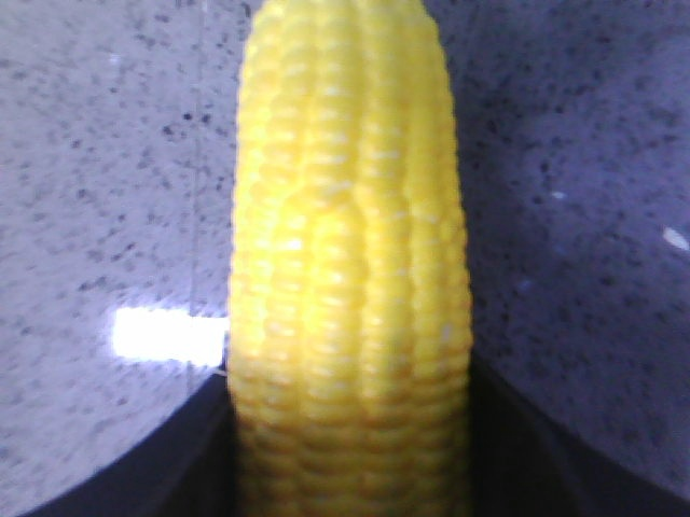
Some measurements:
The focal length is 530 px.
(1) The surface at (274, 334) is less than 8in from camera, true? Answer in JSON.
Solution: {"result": true}
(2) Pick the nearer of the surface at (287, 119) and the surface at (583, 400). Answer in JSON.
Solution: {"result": "surface at (287, 119)"}
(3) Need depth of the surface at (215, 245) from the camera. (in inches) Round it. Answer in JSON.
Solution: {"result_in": 6}
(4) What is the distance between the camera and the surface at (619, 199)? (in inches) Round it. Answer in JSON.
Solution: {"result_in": 5}
